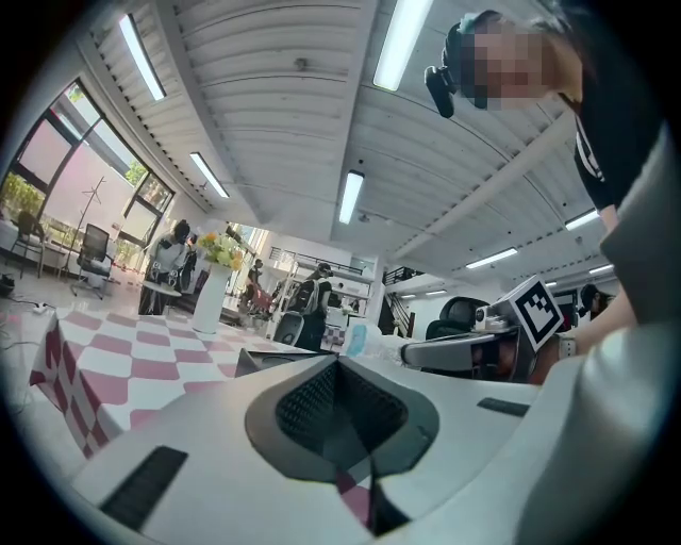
How far does the surface at (223, 161) lie from the point of view of this shot? approximately 2.02 meters
please estimate depth for the surface at (299, 208) approximately 3.36 meters
The surface at (464, 269) vs the surface at (372, 228): is the first one nearer the camera? Answer yes or no. no
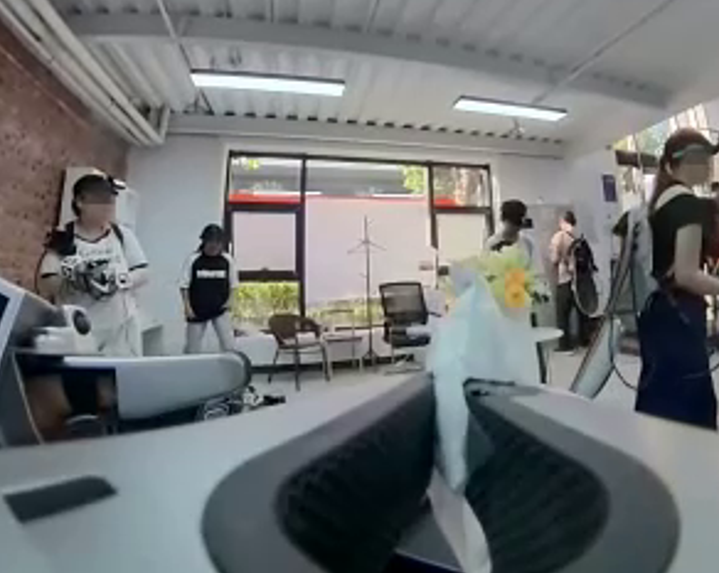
How far does the surface at (99, 124) lie from the point of view of this shot? approximately 3.35 meters
please estimate depth for the surface at (296, 67) approximately 3.08 meters
The surface at (148, 229) vs the surface at (631, 11): is the first one nearer the camera? Answer yes or no. no
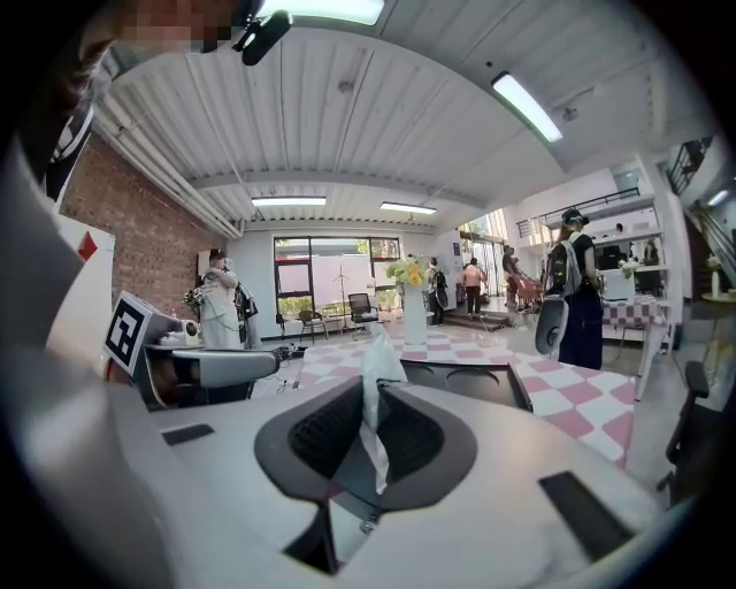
How far does the surface at (311, 307) lie from the point of view of this shot? approximately 4.43 meters
please estimate depth for the surface at (235, 239) approximately 3.67 meters
The surface at (369, 157) vs the surface at (274, 236): is the first one nearer the camera? Answer yes or no. yes
